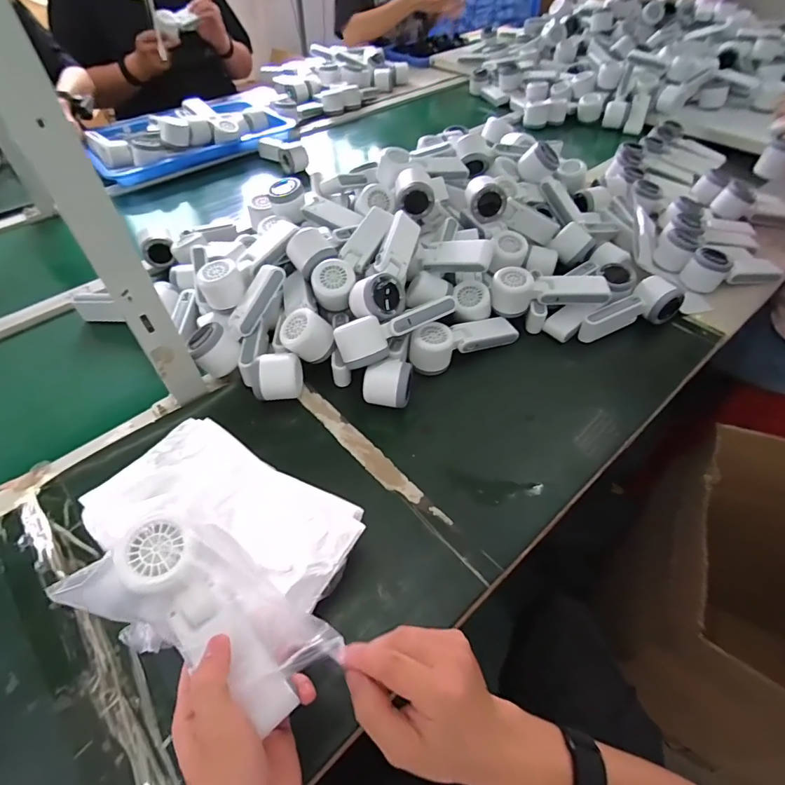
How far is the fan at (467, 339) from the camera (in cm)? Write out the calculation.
Opposite edges: (409, 360), (506, 319)
Physical size ~ 14.7 cm
Size in the image = sqrt((506 - 409)**2 + (360 - 319)**2) = 105 px
Focal length ~ 450 px
Depth = focal length * physical size / size in the image = 450 * 14.7 / 105 = 63.0 cm
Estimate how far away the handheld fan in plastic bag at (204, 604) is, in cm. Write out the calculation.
Opposite edges: (83, 568), (296, 707)
Physical size ~ 18.2 cm
Size in the image = sqrt((296 - 83)**2 + (707 - 568)**2) = 254 px
Depth = focal length * physical size / size in the image = 450 * 18.2 / 254 = 32.2 cm
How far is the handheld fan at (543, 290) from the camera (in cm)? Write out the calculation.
Opposite edges: (491, 303), (607, 284)
Physical size ~ 17.5 cm
Size in the image = sqrt((607 - 491)**2 + (303 - 284)**2) = 118 px
Depth = focal length * physical size / size in the image = 450 * 17.5 / 118 = 66.7 cm
